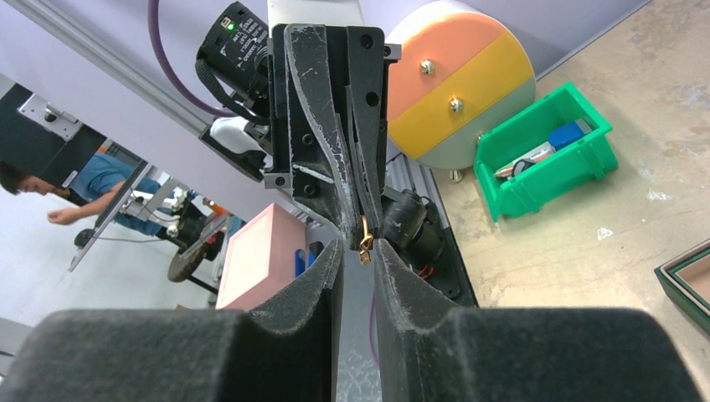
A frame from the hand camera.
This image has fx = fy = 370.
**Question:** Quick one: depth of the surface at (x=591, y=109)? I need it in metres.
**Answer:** Around 0.45 metres.

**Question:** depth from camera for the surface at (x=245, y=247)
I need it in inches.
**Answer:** About 33 inches from the camera.

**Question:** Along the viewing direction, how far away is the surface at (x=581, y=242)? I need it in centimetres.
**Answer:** Roughly 45 centimetres from the viewpoint.

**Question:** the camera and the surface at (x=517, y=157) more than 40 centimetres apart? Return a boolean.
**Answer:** true

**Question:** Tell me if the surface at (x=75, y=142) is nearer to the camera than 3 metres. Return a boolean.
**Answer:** true

